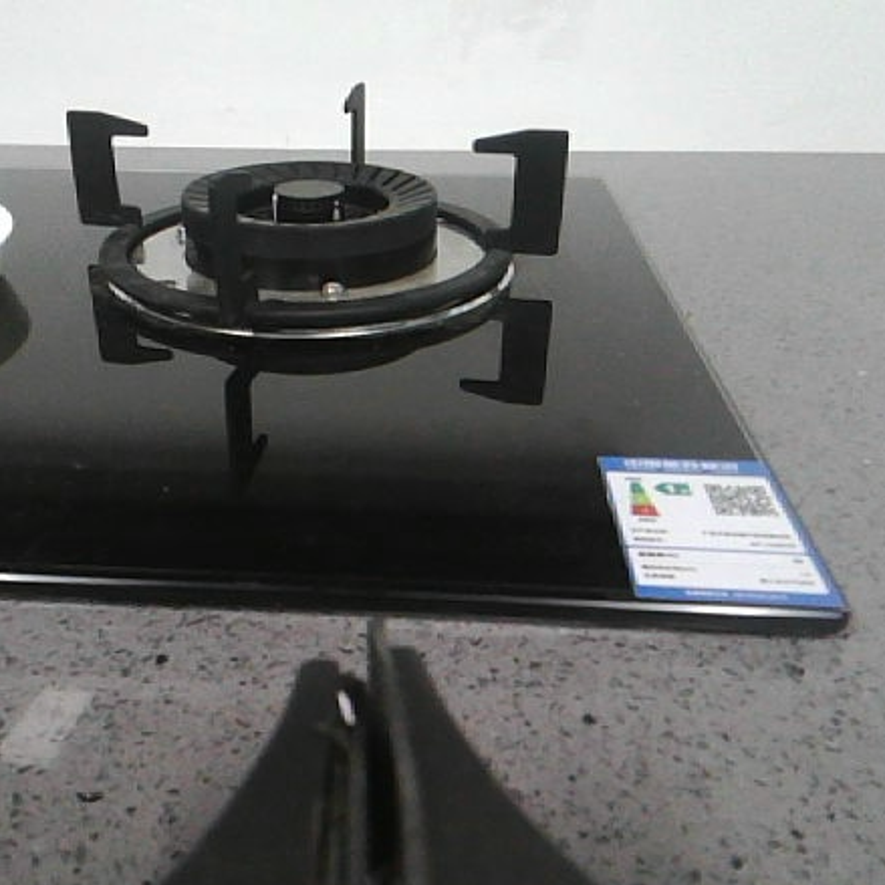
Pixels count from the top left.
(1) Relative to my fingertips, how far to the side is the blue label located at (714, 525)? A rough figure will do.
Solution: Right: 4 inches
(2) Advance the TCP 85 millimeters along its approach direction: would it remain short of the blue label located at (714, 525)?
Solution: Yes
